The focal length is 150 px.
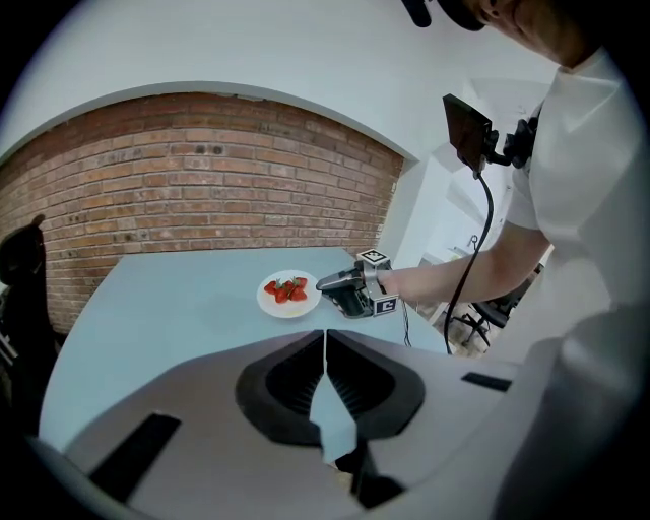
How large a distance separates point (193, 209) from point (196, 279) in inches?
12.29

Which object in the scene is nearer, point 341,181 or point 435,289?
point 435,289

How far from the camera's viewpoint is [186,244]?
0.57m

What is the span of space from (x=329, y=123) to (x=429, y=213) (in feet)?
2.95

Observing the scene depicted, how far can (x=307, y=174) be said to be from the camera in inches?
27.14

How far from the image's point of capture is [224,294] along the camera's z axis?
1.477 ft

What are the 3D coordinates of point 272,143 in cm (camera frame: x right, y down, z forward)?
(-22.6, -49.5, 55.2)

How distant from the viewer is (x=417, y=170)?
835 mm

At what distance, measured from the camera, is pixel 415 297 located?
11.66 inches

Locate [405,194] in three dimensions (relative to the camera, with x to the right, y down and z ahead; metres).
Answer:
(0.553, -0.440, 0.940)

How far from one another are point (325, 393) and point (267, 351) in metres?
0.32

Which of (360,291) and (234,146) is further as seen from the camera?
(234,146)

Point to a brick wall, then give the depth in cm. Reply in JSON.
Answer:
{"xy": [203, 173], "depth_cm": 48.2}

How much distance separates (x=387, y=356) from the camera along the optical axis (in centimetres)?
6.7

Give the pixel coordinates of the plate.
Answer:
(287, 295)

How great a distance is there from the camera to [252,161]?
1.819 feet

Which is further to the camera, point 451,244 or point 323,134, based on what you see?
point 451,244

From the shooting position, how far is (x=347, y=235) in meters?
1.00

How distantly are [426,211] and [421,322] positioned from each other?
2.658 feet
